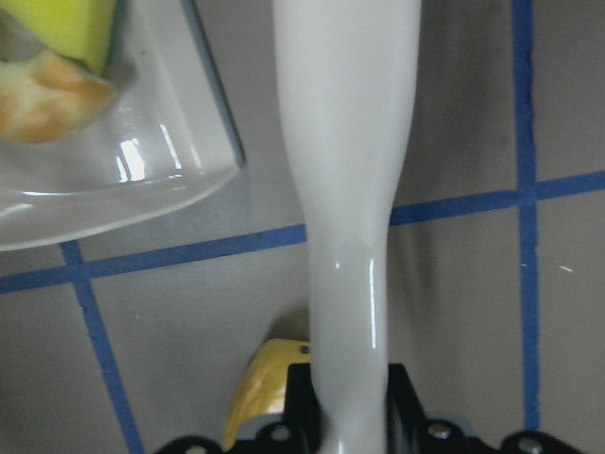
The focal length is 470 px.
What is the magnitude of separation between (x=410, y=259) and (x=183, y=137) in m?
0.137

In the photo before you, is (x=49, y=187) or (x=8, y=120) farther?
(x=49, y=187)

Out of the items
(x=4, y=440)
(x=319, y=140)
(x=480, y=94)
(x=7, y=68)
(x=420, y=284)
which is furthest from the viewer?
(x=4, y=440)

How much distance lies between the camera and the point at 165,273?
0.259m

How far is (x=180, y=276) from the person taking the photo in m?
0.260

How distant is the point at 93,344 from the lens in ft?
0.894

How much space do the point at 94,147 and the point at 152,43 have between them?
0.059m

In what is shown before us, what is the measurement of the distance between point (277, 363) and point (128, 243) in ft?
0.333

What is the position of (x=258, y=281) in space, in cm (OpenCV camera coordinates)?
(-2.4, 3.0, 26.2)

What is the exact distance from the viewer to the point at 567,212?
0.829ft

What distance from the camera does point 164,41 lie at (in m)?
0.219

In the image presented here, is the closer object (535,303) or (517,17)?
(517,17)

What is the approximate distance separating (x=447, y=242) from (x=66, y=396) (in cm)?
24.0

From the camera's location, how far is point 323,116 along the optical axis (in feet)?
0.435

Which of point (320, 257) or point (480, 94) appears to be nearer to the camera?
point (320, 257)

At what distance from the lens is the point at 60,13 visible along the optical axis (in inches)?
7.74

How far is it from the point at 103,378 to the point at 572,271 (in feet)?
0.914

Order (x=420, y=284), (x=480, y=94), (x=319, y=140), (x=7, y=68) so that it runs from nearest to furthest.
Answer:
(x=319, y=140), (x=7, y=68), (x=480, y=94), (x=420, y=284)

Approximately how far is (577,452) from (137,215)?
8.23 inches

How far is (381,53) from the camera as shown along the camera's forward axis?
0.130 meters

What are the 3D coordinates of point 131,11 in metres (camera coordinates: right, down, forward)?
(-0.078, -0.098, 0.214)

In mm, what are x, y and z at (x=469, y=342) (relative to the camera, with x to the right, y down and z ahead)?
(99, 69, 277)

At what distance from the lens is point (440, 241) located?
25.7 cm
